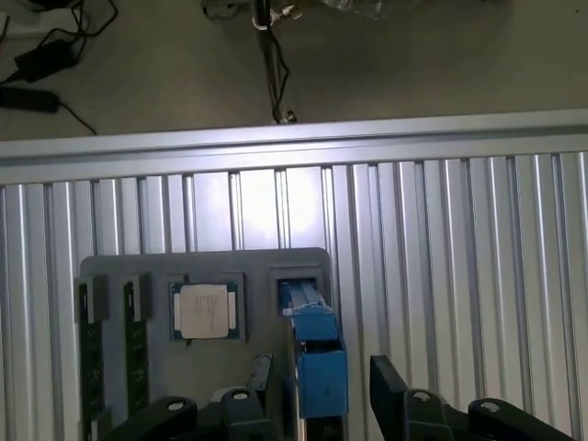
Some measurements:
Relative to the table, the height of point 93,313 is 0.032 m.
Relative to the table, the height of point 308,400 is 0.160 m.
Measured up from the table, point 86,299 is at 0.032 m.
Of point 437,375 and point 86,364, point 437,375 is lower.
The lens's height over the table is 0.306 m.
